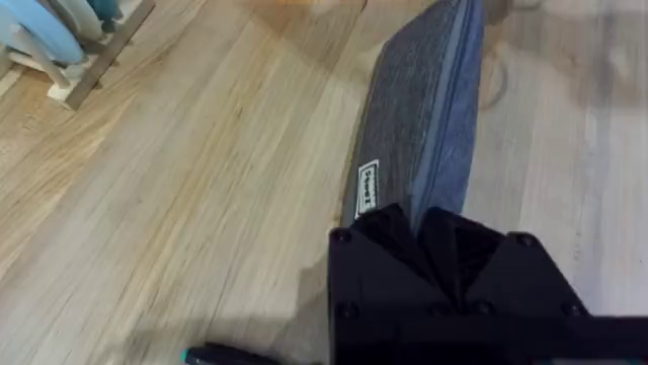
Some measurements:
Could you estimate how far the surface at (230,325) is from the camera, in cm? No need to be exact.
It's 24 cm away.

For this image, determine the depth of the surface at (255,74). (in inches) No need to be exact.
That's 12 in.

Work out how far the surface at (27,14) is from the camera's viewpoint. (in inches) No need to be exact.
The depth is 9 in.

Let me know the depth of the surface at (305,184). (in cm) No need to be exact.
The depth is 28 cm.

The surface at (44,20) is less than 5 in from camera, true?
no

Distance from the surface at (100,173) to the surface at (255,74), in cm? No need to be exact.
Estimated: 14 cm.

